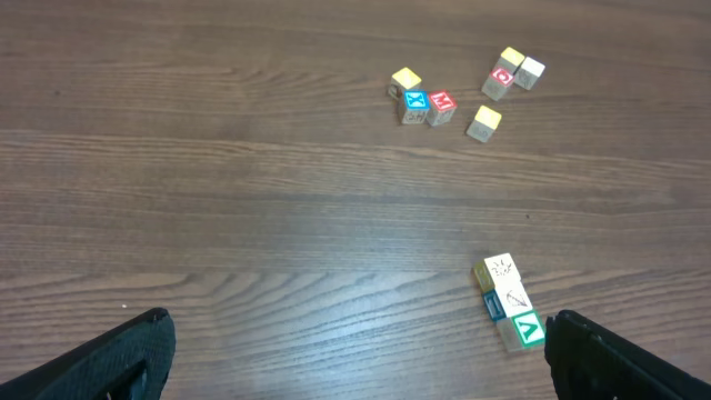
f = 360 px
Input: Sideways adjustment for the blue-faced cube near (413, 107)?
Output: Probably 7.1 cm to the right.
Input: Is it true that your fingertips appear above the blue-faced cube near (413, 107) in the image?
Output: No.
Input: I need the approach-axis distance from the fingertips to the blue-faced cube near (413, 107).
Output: 38.9 cm from the fingertips.
